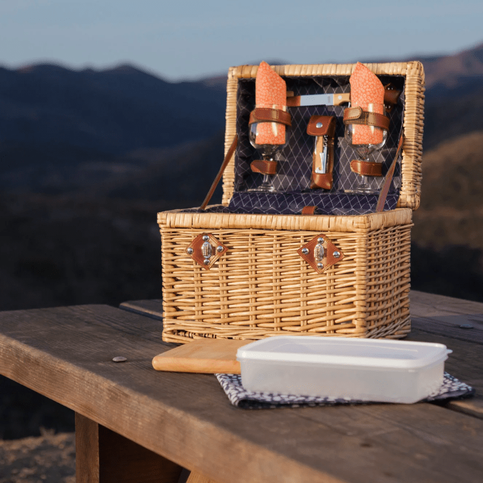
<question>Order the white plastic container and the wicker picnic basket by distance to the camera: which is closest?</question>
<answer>white plastic container</answer>
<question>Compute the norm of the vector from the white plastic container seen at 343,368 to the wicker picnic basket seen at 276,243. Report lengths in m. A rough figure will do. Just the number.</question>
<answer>0.4</answer>
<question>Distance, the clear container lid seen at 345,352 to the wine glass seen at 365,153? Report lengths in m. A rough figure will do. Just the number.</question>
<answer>0.7</answer>
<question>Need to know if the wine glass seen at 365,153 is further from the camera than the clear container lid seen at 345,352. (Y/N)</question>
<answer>Y</answer>
